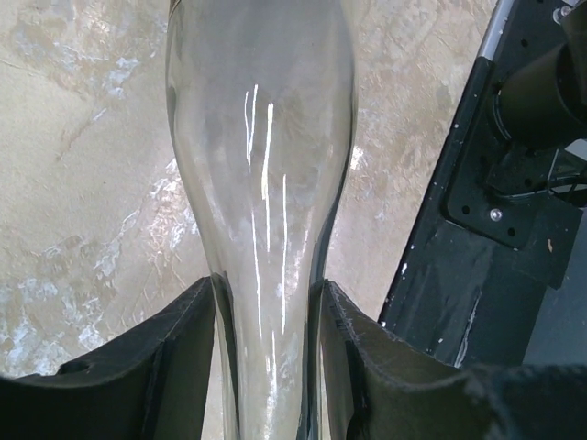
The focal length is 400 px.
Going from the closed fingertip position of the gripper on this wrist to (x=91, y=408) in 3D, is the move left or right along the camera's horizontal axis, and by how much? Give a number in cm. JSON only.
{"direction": "left", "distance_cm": 1.8}

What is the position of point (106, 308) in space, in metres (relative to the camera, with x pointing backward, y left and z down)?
(-0.244, 0.117, 0.056)

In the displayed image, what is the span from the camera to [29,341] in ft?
0.769

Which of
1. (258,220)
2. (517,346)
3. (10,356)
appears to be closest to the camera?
(258,220)

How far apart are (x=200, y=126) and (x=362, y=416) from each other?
0.106 m

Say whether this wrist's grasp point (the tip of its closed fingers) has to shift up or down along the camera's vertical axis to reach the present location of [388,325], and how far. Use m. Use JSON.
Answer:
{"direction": "down", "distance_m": 0.049}

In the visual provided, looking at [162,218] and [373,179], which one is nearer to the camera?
[162,218]

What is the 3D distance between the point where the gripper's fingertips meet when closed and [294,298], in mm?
23

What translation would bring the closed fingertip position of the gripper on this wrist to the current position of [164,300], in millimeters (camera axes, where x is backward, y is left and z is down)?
(-104, 73, 26)

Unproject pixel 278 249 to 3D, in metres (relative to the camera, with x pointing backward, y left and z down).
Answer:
(-0.130, 0.005, 0.010)

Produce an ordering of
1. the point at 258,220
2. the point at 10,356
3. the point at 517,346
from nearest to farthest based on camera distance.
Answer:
the point at 258,220, the point at 10,356, the point at 517,346

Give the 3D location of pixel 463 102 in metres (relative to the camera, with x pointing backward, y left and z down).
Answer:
(-0.303, -0.130, -0.090)

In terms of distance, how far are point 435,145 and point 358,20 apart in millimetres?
109

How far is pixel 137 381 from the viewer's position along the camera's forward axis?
69 millimetres

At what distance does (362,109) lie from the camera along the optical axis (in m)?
0.288

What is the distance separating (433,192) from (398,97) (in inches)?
2.95

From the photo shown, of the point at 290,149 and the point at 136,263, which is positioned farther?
the point at 136,263

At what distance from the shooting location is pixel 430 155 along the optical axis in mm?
296

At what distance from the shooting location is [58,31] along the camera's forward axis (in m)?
0.250

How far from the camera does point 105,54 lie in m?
0.255

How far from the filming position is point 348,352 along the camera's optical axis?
0.085 metres

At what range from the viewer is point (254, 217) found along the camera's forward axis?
0.131 metres

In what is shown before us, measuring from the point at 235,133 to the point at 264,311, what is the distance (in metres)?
0.061

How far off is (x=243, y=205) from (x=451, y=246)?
0.207 m

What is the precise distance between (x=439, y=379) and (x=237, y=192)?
3.51 inches

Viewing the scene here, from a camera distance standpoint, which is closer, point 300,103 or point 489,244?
point 300,103

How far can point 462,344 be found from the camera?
28.2 cm
